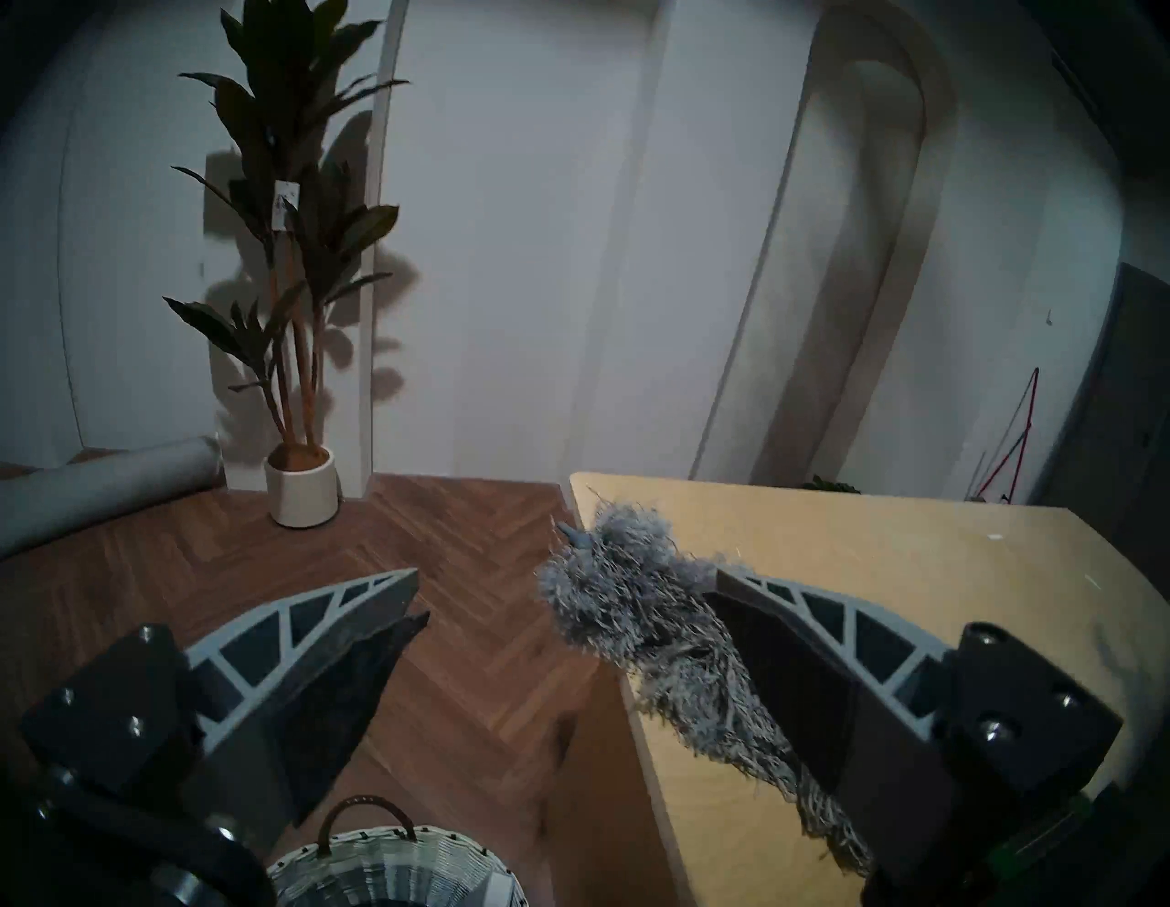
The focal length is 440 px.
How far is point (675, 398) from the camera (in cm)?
170.2
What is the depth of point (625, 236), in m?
1.410
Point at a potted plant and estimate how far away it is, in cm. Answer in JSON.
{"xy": [290, 200], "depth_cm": 101.9}
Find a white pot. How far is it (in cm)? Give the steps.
Position in the image: (302, 498)
Edges: (268, 495), (337, 484)
Apparent size = √((337 - 268)² + (495 - 484)²) = 70 px
Real size ≈ 21.9 cm
Distance = focal length × real size / apparent size = 440 × 21.9 / 70 = 137.7 cm
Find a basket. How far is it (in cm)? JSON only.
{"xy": [404, 864], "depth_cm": 49.7}
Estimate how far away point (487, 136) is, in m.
1.331
